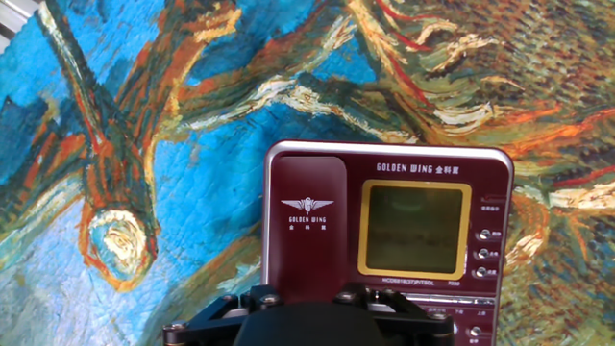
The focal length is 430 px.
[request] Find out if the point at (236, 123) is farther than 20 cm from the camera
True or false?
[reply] True.
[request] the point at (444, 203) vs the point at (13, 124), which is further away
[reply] The point at (13, 124).
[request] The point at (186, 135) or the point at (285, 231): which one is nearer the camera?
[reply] The point at (285, 231).
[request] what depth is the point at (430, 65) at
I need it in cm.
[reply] Roughly 36.3 cm.
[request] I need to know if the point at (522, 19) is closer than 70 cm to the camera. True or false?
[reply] True.
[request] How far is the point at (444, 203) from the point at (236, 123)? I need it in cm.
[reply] Roughly 17.8 cm.
